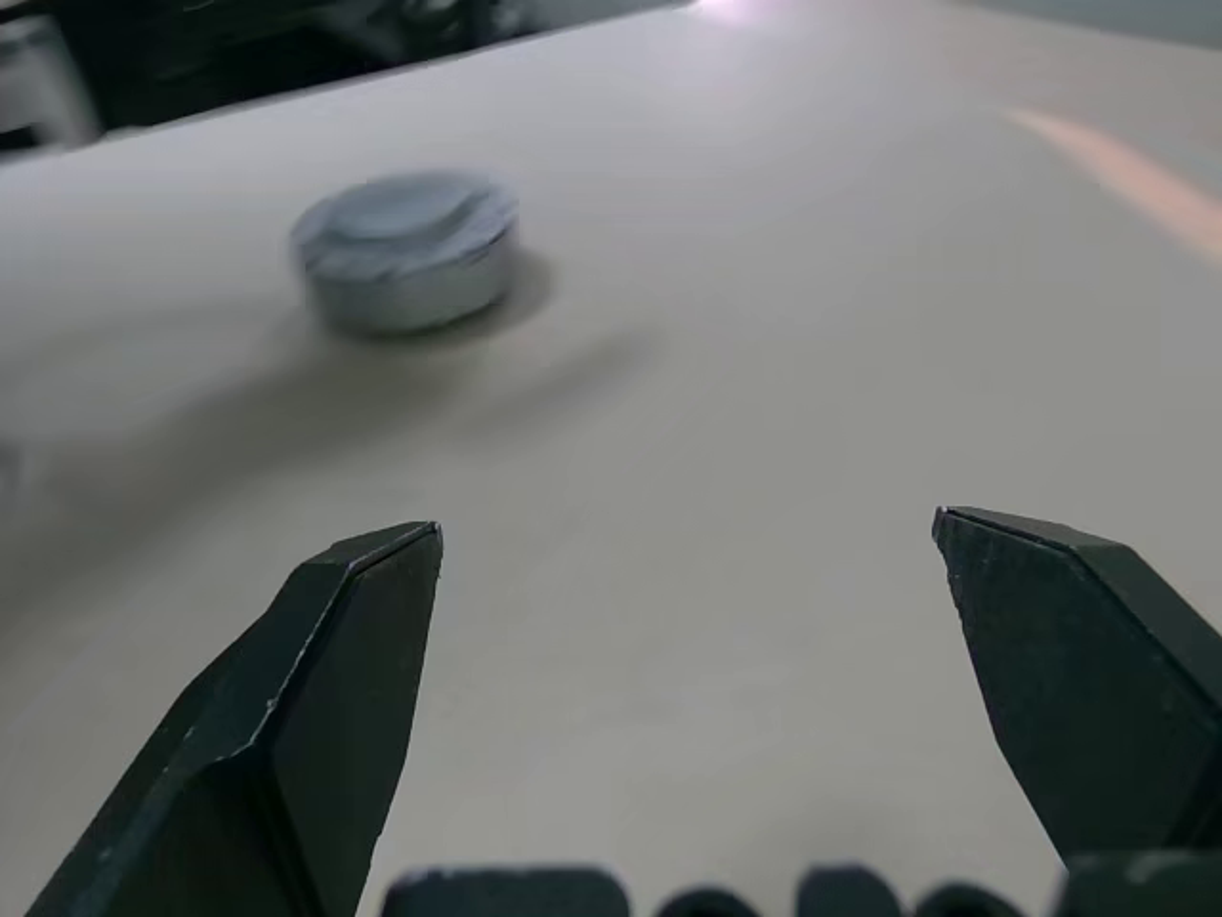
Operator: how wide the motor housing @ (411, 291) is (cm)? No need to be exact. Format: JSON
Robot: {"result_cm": 8}
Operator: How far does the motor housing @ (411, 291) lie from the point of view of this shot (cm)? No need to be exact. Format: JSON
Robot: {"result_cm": 28}
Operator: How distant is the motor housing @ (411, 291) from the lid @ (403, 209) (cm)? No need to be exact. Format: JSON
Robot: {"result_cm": 4}
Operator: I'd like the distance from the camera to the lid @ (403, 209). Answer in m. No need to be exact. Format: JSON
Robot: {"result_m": 0.29}
